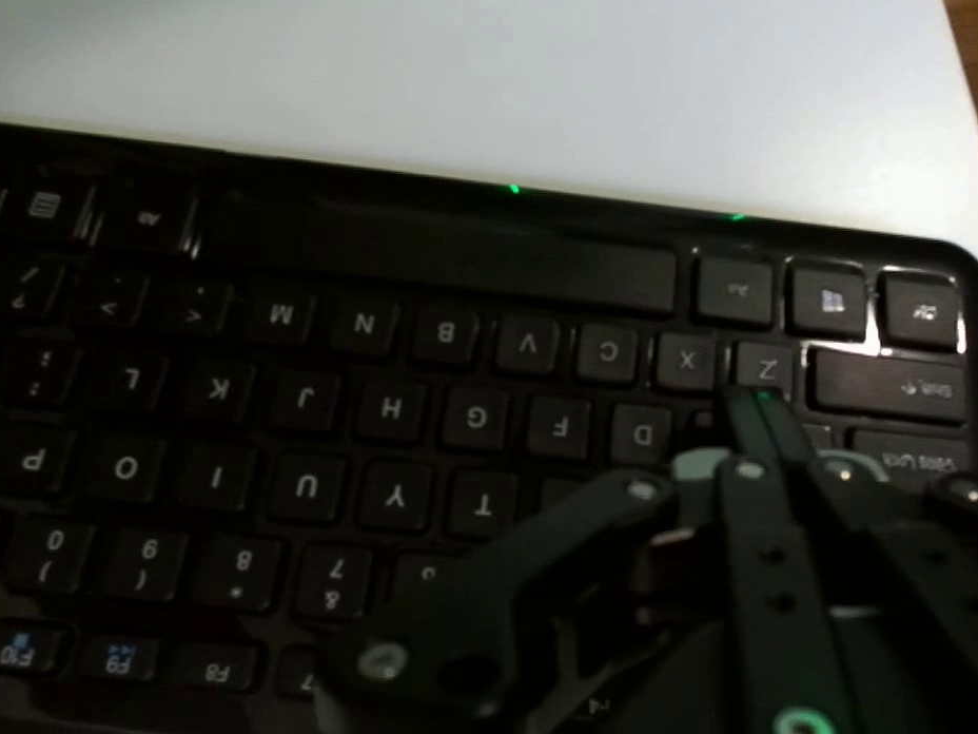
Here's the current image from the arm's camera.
Estimate the camera's range to the keyboard at (x=286, y=366). Give it in centimetres. Tell me briefly. -> Depth: 17.5cm.
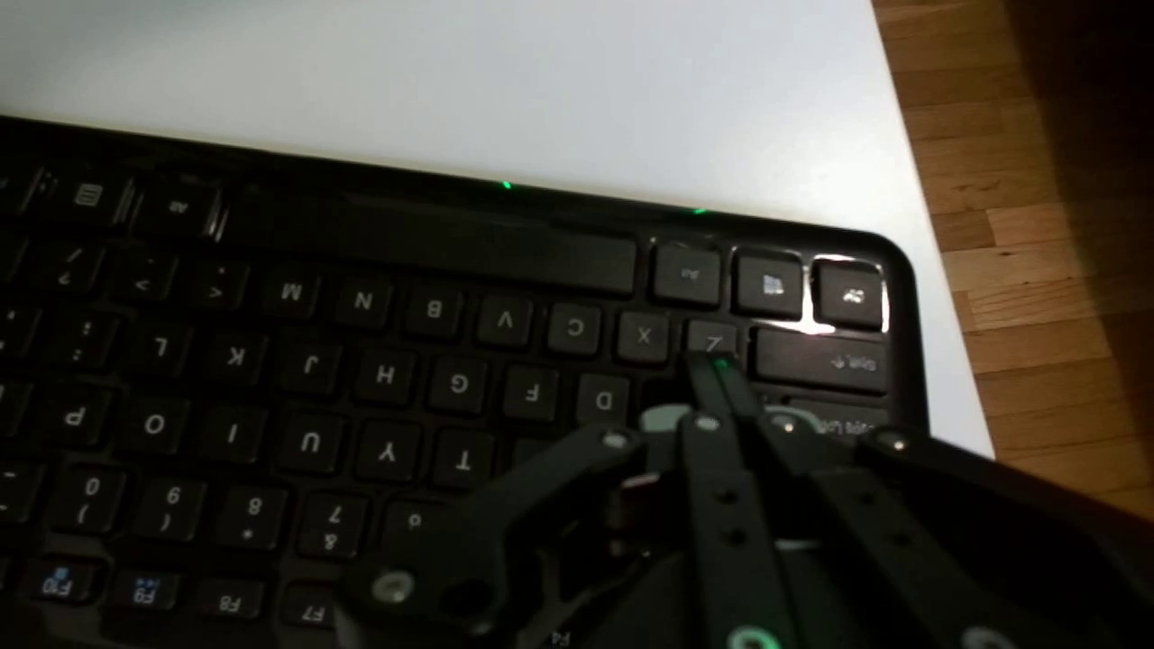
Estimate the camera's range to the keyboard at (x=310, y=334). Give it in centimetres. Tell me briefly. -> Depth: 17.3cm.
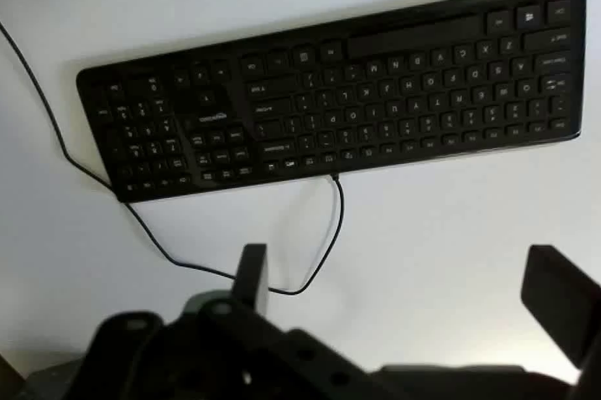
Estimate the camera's range to the keyboard at (x=433, y=80). Give it in centimetres. Tell me briefly. -> Depth: 41.9cm.
